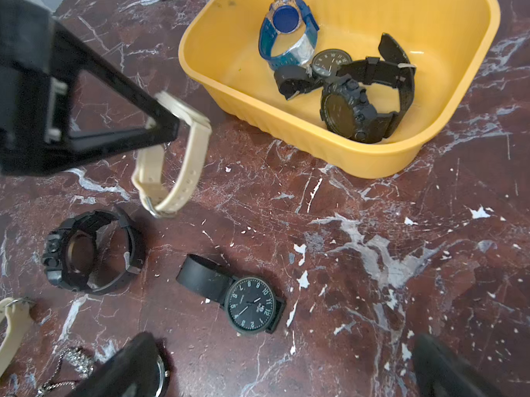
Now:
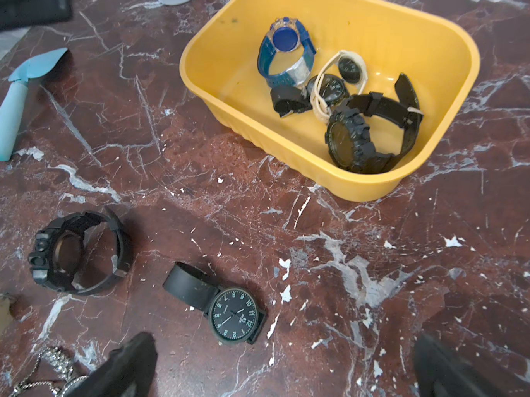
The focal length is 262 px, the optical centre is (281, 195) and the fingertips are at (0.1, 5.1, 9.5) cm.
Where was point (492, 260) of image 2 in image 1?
[525, 229]
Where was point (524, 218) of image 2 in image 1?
out of view
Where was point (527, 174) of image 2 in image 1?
out of view
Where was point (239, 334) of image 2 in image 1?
[257, 323]
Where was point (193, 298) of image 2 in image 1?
[208, 290]
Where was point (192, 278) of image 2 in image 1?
[206, 269]
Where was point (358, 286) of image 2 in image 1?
[379, 266]
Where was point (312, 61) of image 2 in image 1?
[316, 37]
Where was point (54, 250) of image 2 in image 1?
[66, 251]
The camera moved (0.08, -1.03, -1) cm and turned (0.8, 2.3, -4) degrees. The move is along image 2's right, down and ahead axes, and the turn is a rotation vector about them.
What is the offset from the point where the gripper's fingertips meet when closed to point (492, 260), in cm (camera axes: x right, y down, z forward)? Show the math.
In image 1: (525, 229)
Lens distortion: small
With the camera's turn undone = (525, 229) rotated by (-0.8, -2.3, 4) degrees = (504, 248)
Shift in x = 504 − 492 = 12 px
Pixels from centre = 504 − 281 = 223 px
Depth = (focal length × move right − pixels from centre × move ahead) ÷ shift = (262 × 0.08 − 223 × (-1)) ÷ 12 = (20.96 − (-223)) ÷ 12 = 243.96 ÷ 12 = 20.3 cm
Right of the camera ≈ 16.4 cm
Down from the camera ≈ 4.7 cm
Offset = (right, down, depth) − fingertips = (16.4, 4.7, 20.3) − (0.1, 5.1, 9.5) = (16.3, -0.4, 10.8) cm
If I closed now, would that point be between the fingertips? no
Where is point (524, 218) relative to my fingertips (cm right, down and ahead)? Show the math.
In image 1: out of view, so can't triangulate
Depth ≈ 21.2 cm
Right of the camera ≈ 19.7 cm
Down from the camera ≈ 1.7 cm
Offset = (right, down, depth) − fingertips = (19.7, 1.7, 21.2) − (0.1, 5.1, 9.5) = (19.6, -3.4, 11.7) cm
If I closed now, would that point be between the fingertips? no
